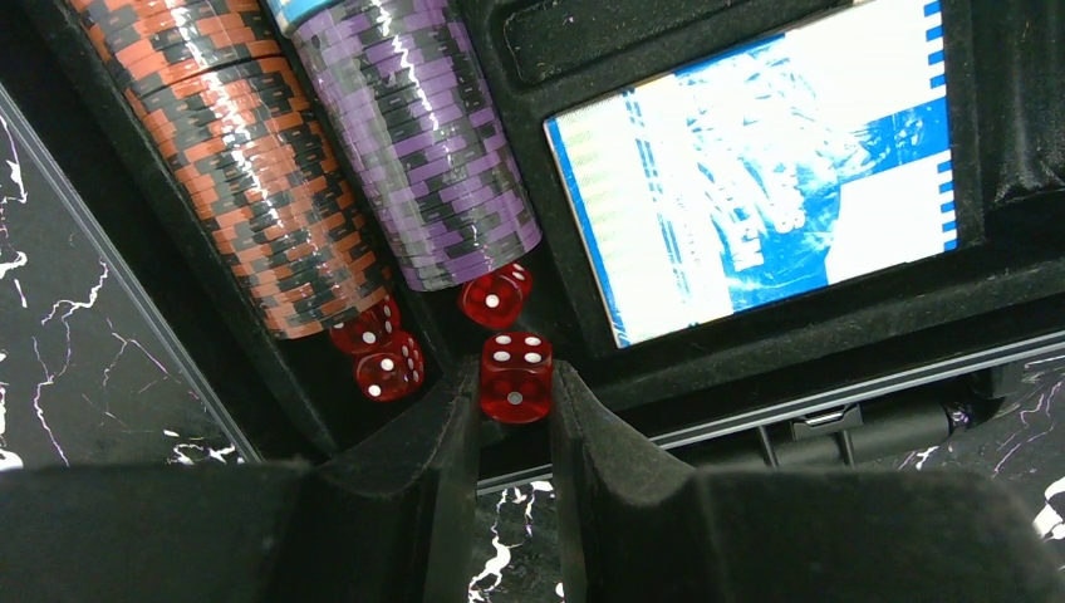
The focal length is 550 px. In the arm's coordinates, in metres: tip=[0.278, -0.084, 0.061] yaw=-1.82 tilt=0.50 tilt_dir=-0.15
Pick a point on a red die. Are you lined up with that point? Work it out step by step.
Red die: at (515, 357)
Where the gripper would land: (514, 371)
Gap right in the picture ≈ 0.001 m
Gap up in the picture ≈ 0.008 m
Picture right, in the arm's axes = (cos(yaw), sin(yaw)) = (cos(-1.82), sin(-1.82)) = (-0.247, -0.969)
Picture up, in the arm's axes = (-sin(yaw), cos(yaw)) = (0.969, -0.247)
Move = gap right · picture right + gap up · picture up = 0.001 · (-0.247, -0.969) + 0.008 · (0.969, -0.247) = (0.008, -0.003) m
Goal = tip + move = (0.278, -0.084) + (0.008, -0.003) = (0.286, -0.087) m
Length of the move = √(0.008² + (-0.003)²) = 0.009 m
Lined up (within 0.02 m)? 0.009 < 0.02, so yes
